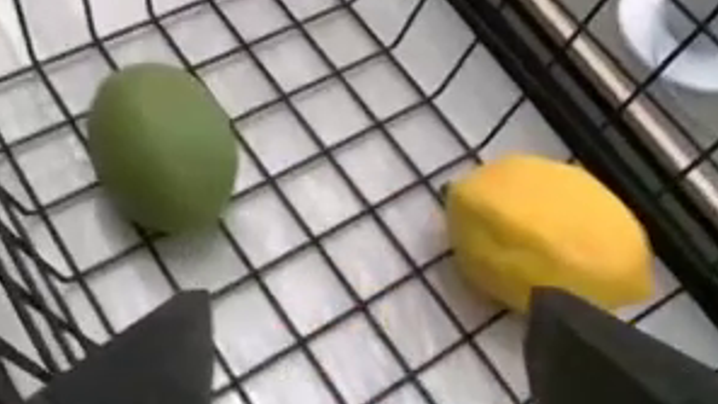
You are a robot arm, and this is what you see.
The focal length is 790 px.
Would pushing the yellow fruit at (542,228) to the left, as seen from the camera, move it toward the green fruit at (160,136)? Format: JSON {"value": "yes"}
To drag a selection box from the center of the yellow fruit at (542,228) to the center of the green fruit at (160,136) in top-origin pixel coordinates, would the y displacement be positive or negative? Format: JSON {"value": "negative"}
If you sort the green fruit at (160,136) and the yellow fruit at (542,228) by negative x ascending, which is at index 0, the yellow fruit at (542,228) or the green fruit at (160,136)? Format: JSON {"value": "the yellow fruit"}
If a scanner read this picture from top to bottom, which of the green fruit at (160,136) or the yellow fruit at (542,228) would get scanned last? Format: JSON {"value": "the yellow fruit"}
